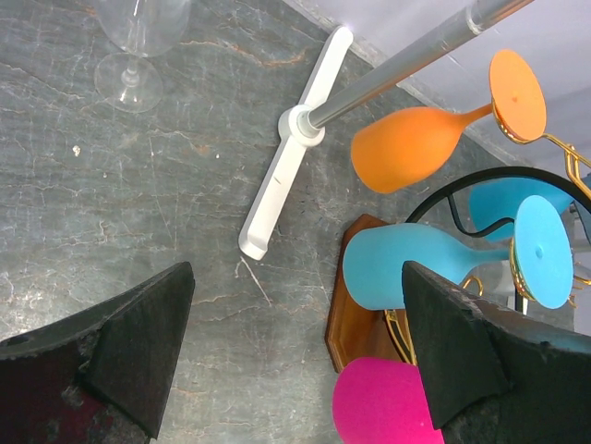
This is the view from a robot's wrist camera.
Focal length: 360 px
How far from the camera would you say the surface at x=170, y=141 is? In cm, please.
40.2 cm
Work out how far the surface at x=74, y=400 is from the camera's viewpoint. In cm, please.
7.2 cm
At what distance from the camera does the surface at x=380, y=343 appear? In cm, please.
48.3 cm
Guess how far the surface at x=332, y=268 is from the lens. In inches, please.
18.9 in
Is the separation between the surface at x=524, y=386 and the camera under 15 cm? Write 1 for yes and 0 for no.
1
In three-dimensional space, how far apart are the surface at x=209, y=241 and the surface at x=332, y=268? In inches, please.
6.6 in
